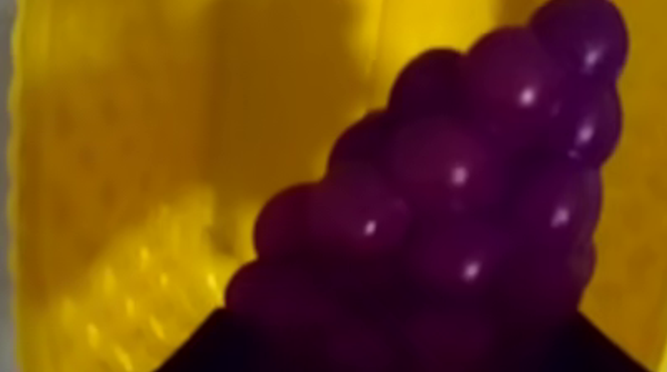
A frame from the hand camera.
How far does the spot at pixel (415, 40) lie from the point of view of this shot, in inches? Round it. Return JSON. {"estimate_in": 10}
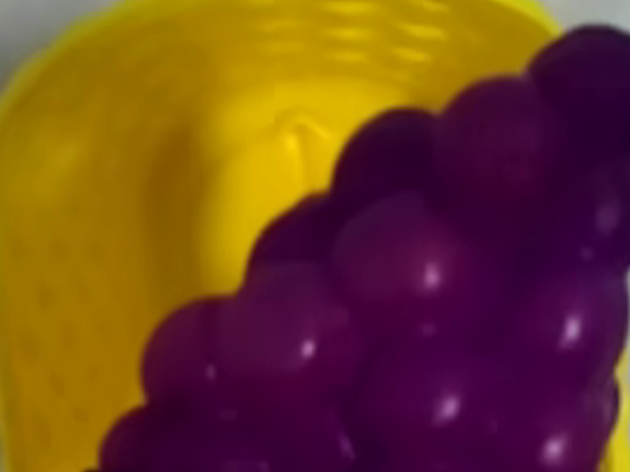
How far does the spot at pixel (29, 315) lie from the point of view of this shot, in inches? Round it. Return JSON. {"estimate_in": 11}
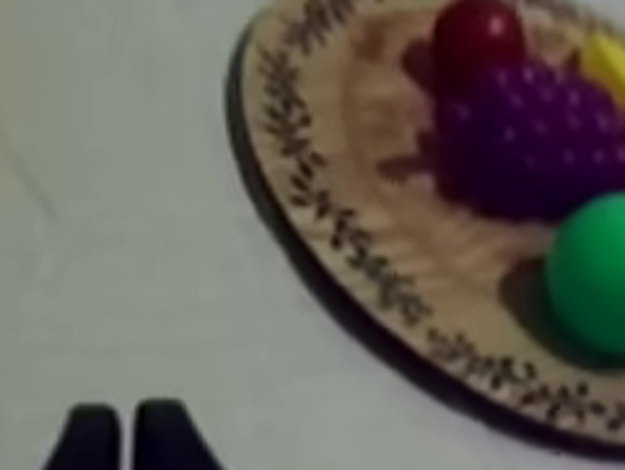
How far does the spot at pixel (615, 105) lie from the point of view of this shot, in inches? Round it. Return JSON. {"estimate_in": 18}
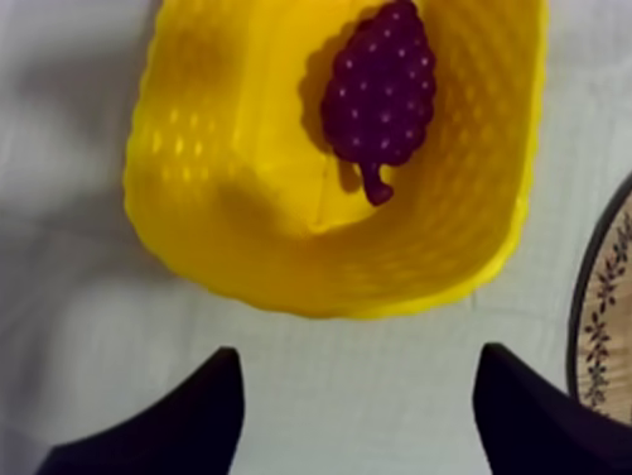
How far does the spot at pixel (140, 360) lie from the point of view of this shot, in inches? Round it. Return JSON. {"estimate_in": 13}
